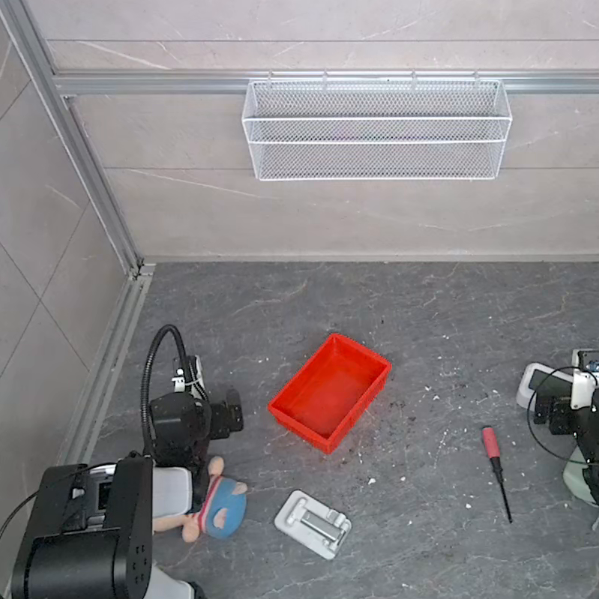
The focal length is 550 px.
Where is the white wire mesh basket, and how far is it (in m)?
(291, 127), 0.921 m
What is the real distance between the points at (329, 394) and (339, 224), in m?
0.389
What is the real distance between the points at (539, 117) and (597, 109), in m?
0.106
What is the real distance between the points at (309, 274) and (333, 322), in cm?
14.9
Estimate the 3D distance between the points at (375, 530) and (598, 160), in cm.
81.0
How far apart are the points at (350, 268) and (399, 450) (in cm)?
44.7
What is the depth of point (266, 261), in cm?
124.5
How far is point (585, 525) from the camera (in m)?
0.863
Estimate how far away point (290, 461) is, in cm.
93.0
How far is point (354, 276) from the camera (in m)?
1.209
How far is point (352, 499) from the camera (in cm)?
88.9
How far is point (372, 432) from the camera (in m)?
0.962
